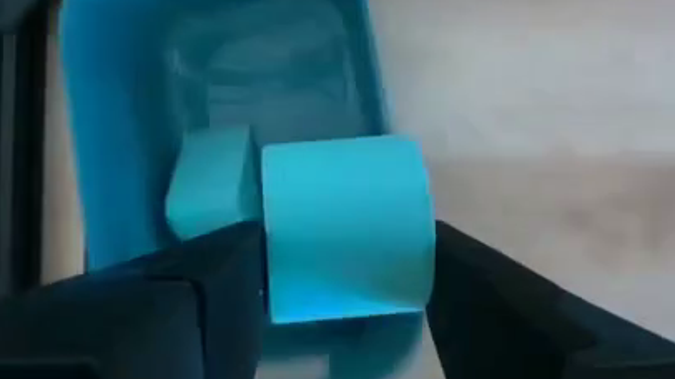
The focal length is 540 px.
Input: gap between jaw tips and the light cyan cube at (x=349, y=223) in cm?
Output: 1.6
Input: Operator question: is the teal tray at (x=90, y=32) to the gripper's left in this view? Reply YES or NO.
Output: YES
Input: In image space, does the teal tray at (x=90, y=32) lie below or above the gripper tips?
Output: above
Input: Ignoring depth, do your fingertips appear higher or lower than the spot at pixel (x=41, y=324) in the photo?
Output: higher
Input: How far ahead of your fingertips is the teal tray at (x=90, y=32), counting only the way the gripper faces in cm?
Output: 10.6
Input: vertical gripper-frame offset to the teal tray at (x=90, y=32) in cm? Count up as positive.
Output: 3.0
